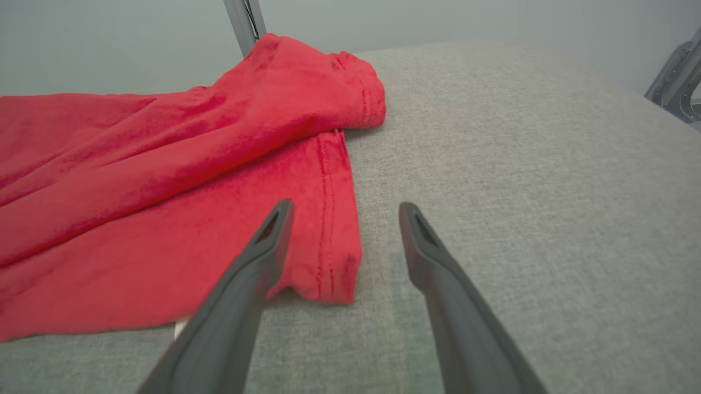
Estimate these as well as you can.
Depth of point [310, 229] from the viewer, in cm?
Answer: Approx. 12.7 centimetres
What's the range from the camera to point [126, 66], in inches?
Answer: Approx. 21.8 inches
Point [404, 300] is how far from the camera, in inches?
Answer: Approx. 4.4 inches
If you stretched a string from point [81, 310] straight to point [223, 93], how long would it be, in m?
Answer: Approx. 0.175 metres
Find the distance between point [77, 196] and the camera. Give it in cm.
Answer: Approx. 13.8 centimetres
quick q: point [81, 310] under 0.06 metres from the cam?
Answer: No
